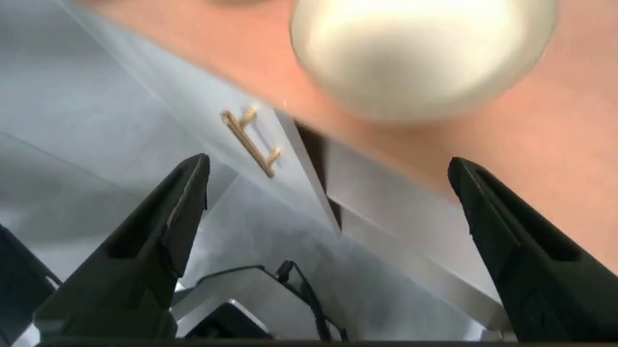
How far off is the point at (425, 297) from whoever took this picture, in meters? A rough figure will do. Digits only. 0.81
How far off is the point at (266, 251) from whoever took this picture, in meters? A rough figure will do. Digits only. 0.95
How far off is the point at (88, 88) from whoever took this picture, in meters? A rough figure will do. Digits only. 0.57
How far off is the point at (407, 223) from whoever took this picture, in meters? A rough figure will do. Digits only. 0.48
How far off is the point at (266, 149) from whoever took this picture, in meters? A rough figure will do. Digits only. 0.47
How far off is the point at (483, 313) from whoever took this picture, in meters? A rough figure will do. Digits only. 0.64
